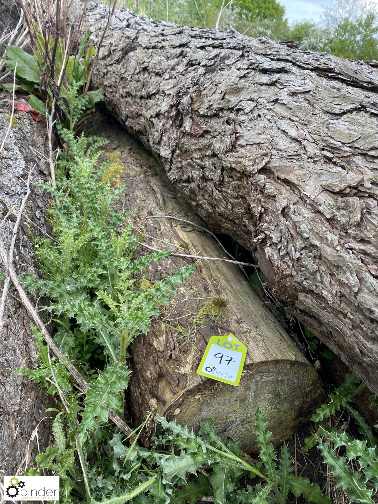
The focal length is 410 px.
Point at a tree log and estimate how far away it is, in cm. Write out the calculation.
Pixel: (196, 321)
Edge pixels: (103, 117), (274, 442)
Apparent size = sqrt((274 - 103)^2 + (442 - 117)^2) = 367 px
Physical size ≈ 96.1 cm
Depth = focal length * physical size / apparent size = 410 * 96.1 / 367 = 107.4 cm
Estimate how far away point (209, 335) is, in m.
1.049
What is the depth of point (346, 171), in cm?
91.3
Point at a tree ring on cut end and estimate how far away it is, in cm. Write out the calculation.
Pixel: (253, 393)
Edge pixels: (167, 417), (319, 390)
Apparent size = sqrt((319 - 167)^2 + (417 - 390)^2) = 154 px
Physical size ≈ 38.6 cm
Depth = focal length * physical size / apparent size = 410 * 38.6 / 154 = 102.8 cm
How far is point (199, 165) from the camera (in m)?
1.281
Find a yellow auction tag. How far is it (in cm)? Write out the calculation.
Pixel: (224, 359)
Edge pixels: (215, 379), (233, 334)
Apparent size = sqrt((233 - 215)^2 + (379 - 334)^2) = 48 px
Physical size ≈ 11.5 cm
Depth = focal length * physical size / apparent size = 410 * 11.5 / 48 = 98.2 cm
